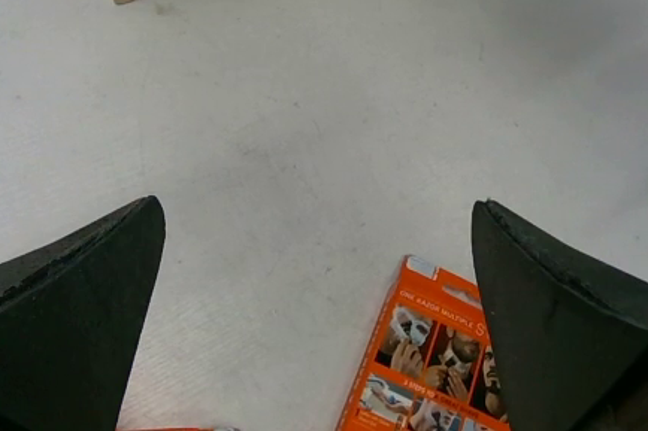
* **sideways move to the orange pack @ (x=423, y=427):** Right: 5.5 cm
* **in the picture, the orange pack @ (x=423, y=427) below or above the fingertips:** Below
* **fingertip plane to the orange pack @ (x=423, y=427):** 0.7 cm
